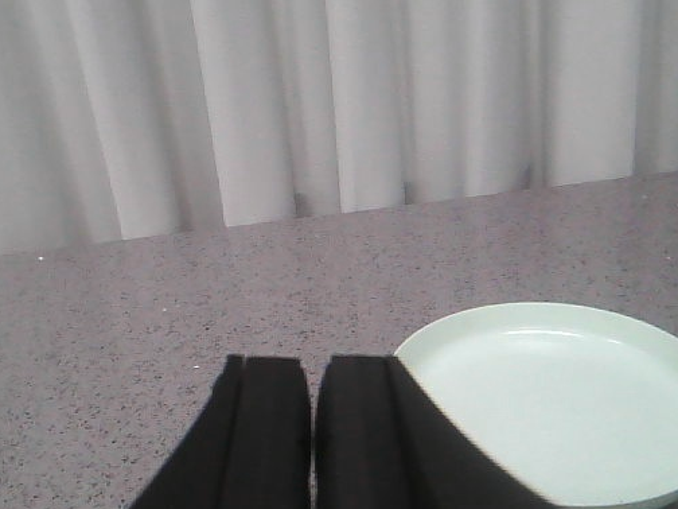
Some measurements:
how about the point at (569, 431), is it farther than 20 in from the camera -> no
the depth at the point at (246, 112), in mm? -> 684 mm
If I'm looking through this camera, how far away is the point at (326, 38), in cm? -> 66.7 cm
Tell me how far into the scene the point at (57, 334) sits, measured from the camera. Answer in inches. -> 21.3 in
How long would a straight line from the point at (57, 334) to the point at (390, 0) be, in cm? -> 44.6 cm
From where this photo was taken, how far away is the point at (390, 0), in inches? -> 26.2 in
